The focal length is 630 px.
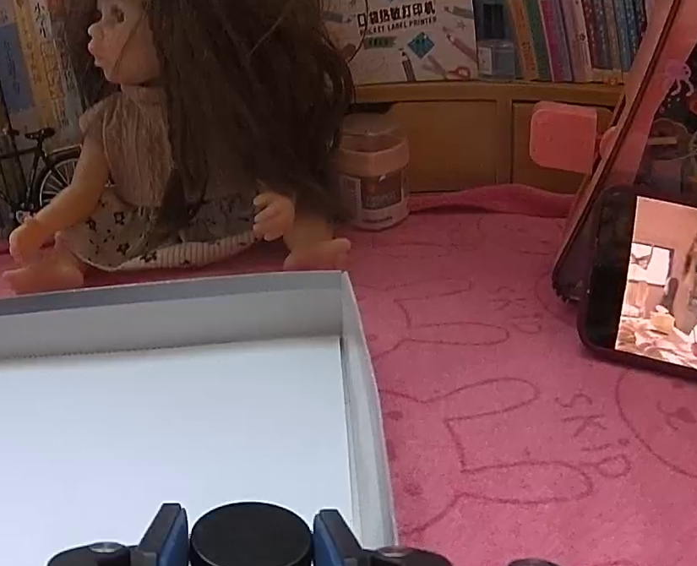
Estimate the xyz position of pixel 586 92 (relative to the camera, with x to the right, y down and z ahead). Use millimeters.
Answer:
(190, -153, 459)

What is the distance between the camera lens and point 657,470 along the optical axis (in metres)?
0.21

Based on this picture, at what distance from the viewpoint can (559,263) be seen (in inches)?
12.38

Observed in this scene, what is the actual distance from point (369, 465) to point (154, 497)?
0.08 meters

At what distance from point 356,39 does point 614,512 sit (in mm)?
361

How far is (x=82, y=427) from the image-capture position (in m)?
0.24

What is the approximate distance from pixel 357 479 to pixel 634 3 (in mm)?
475

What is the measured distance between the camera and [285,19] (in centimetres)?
32.7

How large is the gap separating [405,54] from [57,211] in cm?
26.9

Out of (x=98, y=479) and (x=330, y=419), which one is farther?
(x=330, y=419)

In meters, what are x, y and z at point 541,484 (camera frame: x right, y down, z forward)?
(0.071, 0.070, 0.211)

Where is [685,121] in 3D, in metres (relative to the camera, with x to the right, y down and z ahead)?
(0.166, -0.083, 0.270)

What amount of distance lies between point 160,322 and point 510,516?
7.27 inches

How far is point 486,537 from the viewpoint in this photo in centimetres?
19.0

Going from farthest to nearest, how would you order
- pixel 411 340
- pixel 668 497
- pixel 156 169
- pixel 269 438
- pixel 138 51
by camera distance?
1. pixel 156 169
2. pixel 138 51
3. pixel 411 340
4. pixel 269 438
5. pixel 668 497

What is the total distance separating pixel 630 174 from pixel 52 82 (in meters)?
0.43

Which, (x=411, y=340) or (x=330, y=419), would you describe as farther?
(x=411, y=340)

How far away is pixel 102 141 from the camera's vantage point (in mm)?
389

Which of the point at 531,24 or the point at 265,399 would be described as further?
the point at 531,24

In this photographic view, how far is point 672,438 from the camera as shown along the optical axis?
0.751 ft

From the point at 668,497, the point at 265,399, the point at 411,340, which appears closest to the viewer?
the point at 668,497

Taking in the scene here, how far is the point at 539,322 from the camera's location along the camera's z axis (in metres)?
0.32

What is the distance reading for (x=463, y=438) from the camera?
0.775ft
